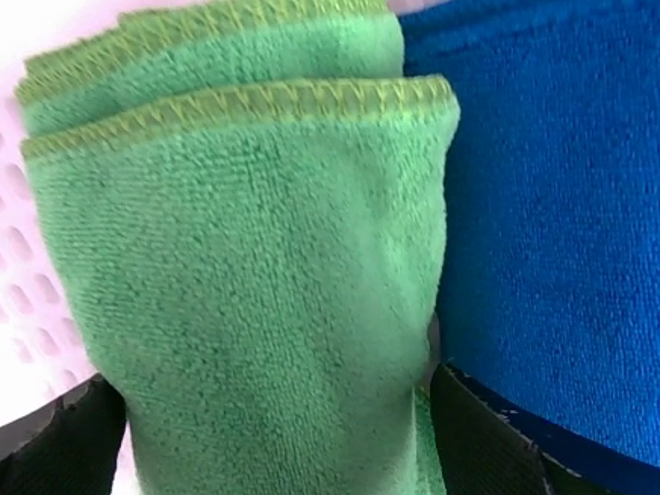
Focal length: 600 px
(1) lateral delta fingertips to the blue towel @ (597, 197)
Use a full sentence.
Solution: Centering the tool tip on the blue towel @ (597, 197) calls for a sideways translation of 6.0 cm right.
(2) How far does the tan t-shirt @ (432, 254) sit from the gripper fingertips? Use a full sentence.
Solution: I can't answer that: there isn't a tan t-shirt in the photo.
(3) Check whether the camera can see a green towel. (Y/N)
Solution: Y
